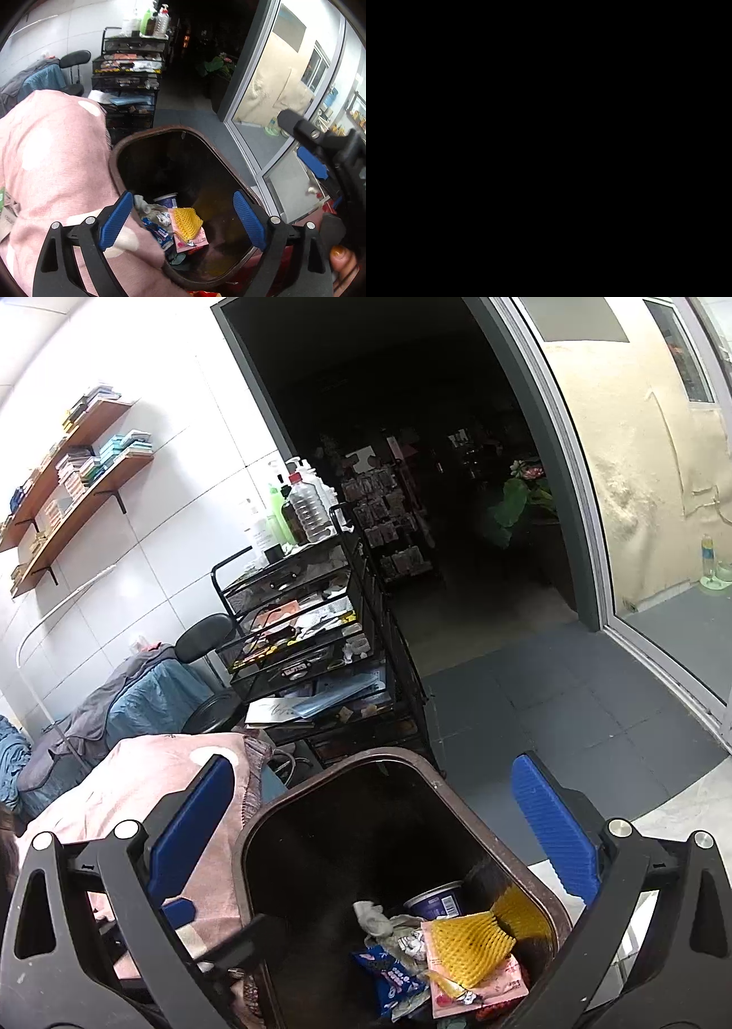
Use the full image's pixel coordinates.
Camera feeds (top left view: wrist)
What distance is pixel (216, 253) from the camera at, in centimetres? Roughly 29.7 centimetres
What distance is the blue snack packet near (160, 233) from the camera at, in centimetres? Roughly 31.4 centimetres
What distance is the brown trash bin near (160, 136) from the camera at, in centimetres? Roughly 29.5 centimetres
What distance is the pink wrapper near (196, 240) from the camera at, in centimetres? Roughly 34.2 centimetres
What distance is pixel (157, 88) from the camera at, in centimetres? Roughly 57.9 centimetres
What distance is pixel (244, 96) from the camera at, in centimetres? Roughly 135.5 centimetres
